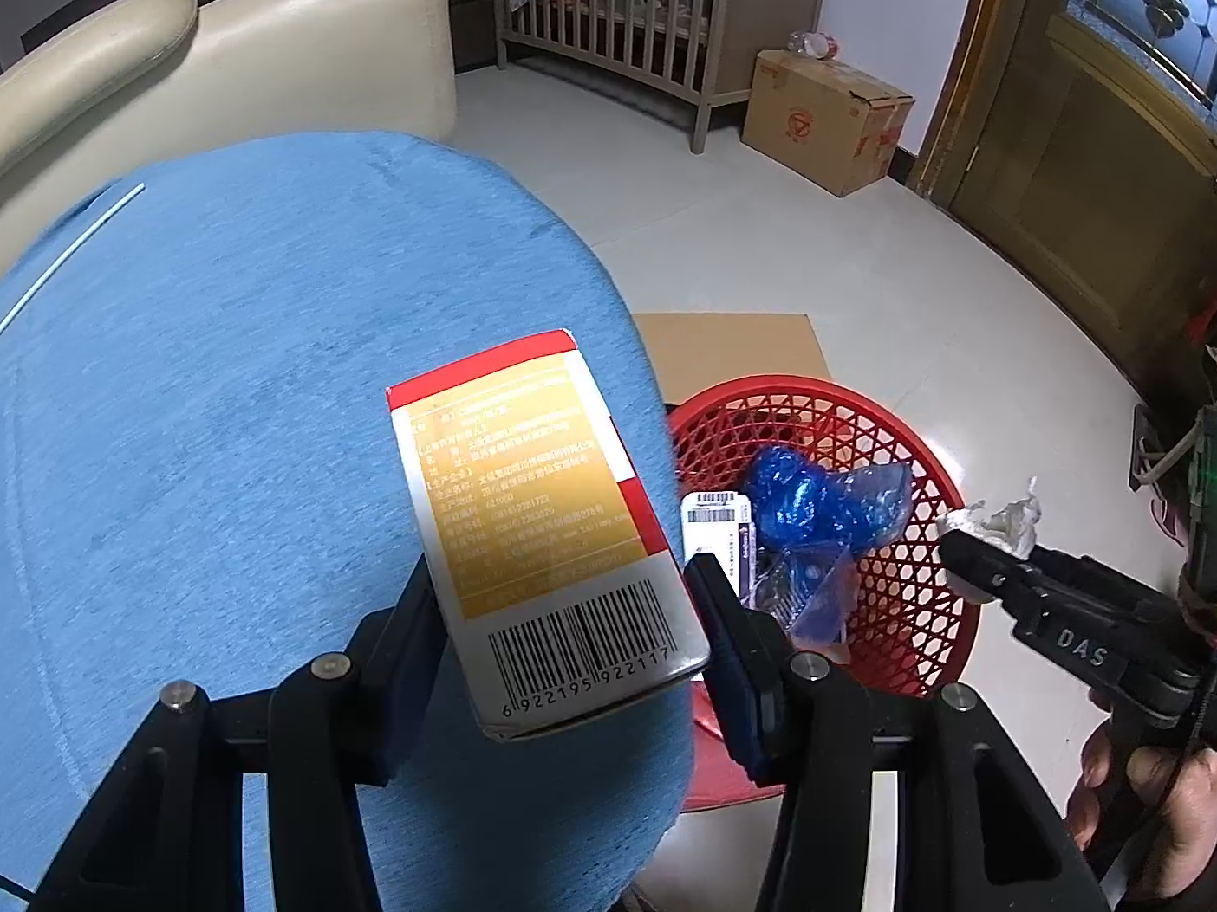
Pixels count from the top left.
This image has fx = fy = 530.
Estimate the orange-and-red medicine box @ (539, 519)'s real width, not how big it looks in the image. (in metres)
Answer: 0.042 metres or so.
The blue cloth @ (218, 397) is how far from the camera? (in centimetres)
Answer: 26.5 centimetres from the camera.
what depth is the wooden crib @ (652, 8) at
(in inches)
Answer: I'd say 53.4 inches.
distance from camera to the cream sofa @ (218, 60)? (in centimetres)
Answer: Estimated at 44.3 centimetres.
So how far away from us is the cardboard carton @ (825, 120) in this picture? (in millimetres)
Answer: Depth: 1372 millimetres.
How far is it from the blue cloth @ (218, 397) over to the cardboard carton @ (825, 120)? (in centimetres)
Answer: roughly 181.7 centimetres
